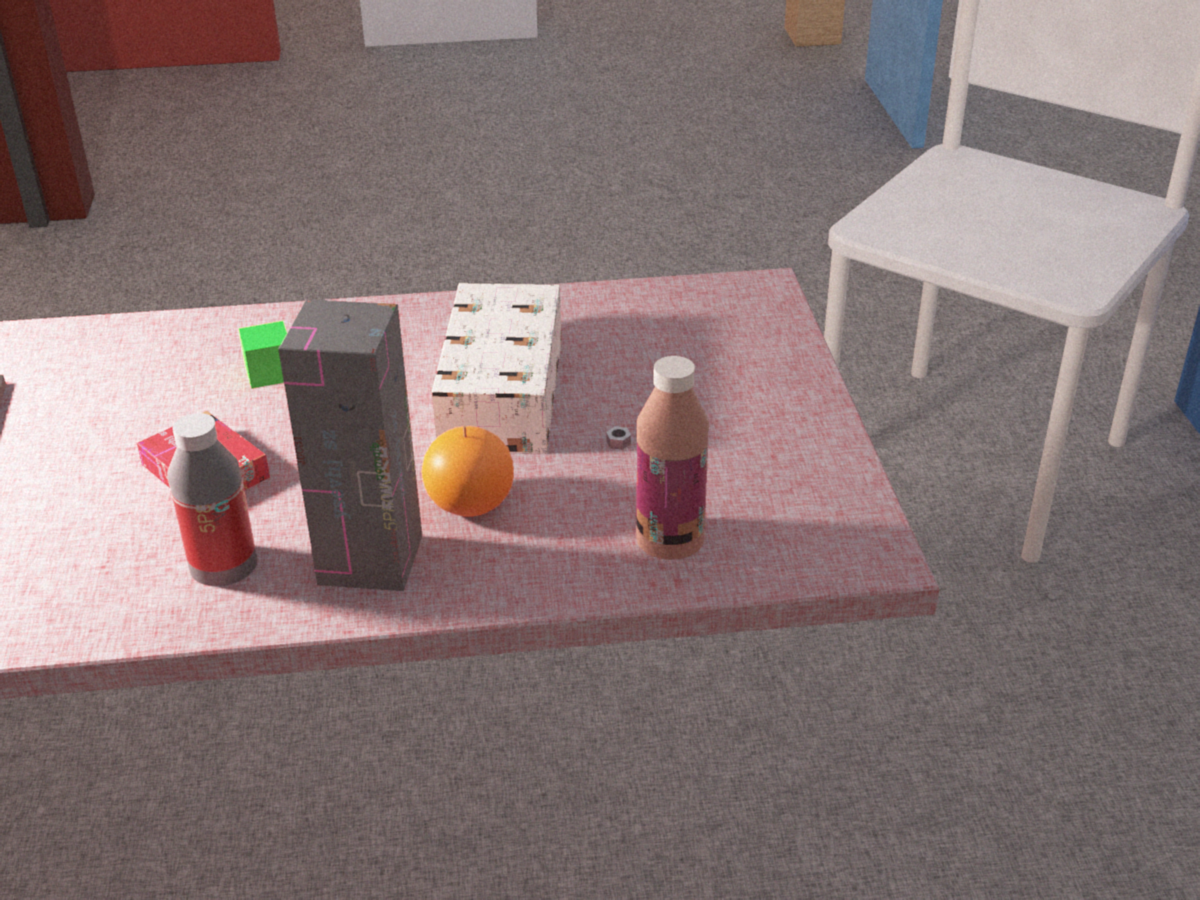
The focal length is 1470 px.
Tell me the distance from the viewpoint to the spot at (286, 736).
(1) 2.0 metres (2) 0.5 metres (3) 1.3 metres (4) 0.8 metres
1
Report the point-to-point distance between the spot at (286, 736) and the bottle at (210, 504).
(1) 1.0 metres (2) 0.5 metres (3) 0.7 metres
1
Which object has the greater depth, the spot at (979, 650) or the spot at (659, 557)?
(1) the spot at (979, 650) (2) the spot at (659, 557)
1
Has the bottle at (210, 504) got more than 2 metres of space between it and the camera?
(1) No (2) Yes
1
